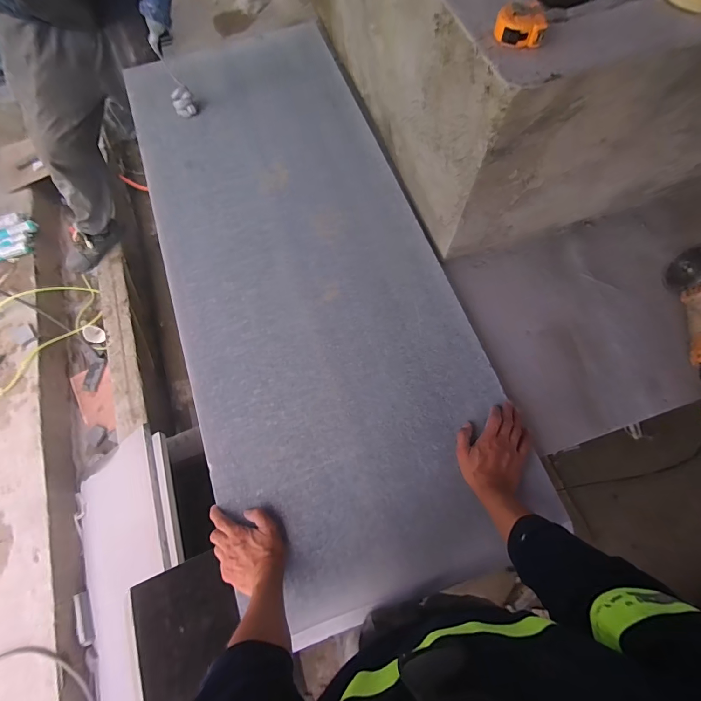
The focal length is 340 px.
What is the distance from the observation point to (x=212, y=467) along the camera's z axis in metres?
0.659

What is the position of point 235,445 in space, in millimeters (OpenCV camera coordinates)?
(-225, 190, 670)

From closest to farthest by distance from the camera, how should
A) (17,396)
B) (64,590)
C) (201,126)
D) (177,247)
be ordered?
(177,247) < (201,126) < (64,590) < (17,396)

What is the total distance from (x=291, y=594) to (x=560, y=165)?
919 mm

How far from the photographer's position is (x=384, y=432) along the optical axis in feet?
2.193

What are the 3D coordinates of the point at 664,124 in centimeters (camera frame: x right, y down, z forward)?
(58.6, -41.8, 65.2)

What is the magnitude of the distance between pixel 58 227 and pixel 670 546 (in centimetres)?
340.8

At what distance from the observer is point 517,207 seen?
72.9 centimetres

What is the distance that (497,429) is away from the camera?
0.626 meters

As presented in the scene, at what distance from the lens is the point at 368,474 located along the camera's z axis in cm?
64.0

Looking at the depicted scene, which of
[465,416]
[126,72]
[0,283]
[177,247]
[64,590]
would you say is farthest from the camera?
[0,283]

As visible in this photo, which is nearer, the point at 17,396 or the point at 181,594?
the point at 181,594

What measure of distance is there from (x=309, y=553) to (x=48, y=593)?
4.157 ft

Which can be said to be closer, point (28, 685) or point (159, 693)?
point (159, 693)

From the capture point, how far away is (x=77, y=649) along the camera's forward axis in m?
1.179

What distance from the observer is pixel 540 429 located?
2.406 feet

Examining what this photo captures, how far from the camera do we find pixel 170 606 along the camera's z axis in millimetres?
808

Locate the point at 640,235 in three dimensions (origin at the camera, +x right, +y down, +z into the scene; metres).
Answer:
(0.745, -0.292, 0.884)

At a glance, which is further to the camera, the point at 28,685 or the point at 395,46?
the point at 28,685

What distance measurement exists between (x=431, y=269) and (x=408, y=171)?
0.254 metres

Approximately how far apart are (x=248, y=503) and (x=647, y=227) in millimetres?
1168

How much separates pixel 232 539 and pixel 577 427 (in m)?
0.716

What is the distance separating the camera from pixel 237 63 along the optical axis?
113.0cm
